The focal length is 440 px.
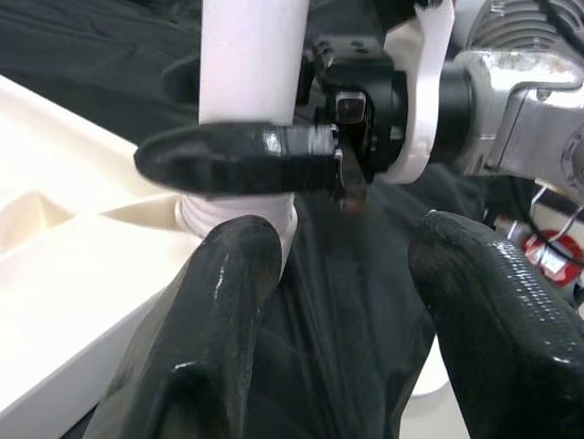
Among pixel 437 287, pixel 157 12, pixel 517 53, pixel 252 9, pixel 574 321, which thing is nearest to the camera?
pixel 574 321

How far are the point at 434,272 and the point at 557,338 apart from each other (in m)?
0.031

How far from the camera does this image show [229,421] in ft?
0.205

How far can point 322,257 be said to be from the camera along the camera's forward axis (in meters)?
0.209

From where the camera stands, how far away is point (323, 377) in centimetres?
15.8

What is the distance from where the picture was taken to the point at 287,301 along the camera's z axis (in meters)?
0.183

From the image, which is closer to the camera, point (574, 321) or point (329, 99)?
point (574, 321)

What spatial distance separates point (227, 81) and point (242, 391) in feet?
0.370

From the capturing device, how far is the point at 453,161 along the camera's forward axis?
7.64 inches

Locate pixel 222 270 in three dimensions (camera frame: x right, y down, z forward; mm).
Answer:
(-11, 8, 71)

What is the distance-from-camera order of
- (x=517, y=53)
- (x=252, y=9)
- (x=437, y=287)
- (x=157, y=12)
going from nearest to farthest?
(x=437, y=287) < (x=252, y=9) < (x=517, y=53) < (x=157, y=12)

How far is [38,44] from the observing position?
0.356 meters

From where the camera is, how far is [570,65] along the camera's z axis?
18.3cm

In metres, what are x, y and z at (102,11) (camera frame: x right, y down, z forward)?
(-0.196, -0.216, 0.450)

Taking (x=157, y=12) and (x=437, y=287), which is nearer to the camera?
(x=437, y=287)

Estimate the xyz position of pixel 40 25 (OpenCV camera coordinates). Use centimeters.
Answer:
(-22.4, -17.4, 39.1)

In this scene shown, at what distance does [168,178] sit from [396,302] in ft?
0.374

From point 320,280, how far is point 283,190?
0.058 m

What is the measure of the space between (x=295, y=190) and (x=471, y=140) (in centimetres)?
8.5

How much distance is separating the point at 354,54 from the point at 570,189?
4.37 inches

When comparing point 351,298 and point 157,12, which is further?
point 157,12

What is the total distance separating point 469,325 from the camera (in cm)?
7.0

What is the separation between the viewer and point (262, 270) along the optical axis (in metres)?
0.088
